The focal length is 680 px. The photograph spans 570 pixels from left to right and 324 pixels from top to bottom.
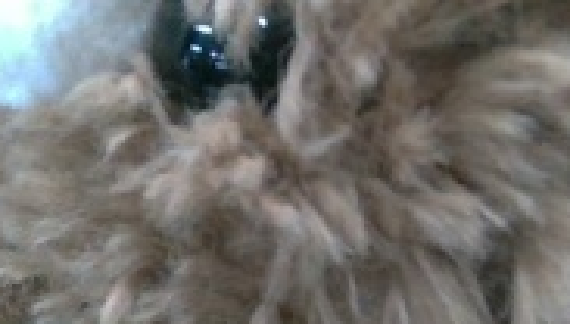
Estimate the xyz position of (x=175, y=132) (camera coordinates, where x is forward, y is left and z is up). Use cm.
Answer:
(6.4, 1.0, 0.3)

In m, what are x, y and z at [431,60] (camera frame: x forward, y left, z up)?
(0.060, -0.013, 0.009)

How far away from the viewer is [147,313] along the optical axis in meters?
0.067

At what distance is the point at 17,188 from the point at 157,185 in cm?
1.7

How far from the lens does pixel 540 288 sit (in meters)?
0.059

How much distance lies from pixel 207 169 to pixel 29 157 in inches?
0.86

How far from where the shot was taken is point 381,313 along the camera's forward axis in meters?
0.062

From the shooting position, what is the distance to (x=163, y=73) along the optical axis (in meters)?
0.068

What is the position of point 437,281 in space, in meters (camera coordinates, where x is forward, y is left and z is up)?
(0.061, -0.014, -0.011)

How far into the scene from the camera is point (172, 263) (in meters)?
0.066

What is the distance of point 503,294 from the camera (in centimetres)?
6.1

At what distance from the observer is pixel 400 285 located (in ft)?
0.202

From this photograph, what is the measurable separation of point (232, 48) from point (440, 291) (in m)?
0.029

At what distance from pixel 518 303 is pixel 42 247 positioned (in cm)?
4.7

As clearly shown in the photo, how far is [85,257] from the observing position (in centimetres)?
6.9

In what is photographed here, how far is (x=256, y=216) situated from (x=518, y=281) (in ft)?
0.079

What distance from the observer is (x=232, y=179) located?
0.198 feet
